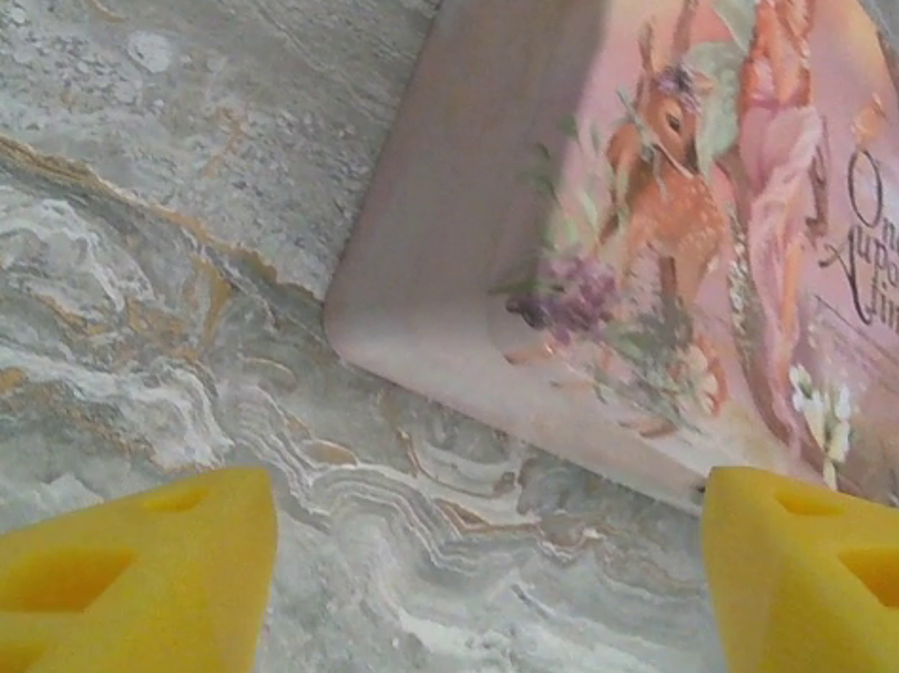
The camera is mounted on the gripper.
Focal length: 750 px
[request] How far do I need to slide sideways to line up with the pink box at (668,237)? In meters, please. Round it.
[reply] right 0.04 meters
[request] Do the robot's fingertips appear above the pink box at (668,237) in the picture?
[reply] no
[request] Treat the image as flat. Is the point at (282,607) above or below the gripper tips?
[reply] below
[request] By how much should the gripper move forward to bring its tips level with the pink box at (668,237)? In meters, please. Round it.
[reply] 0.08 meters
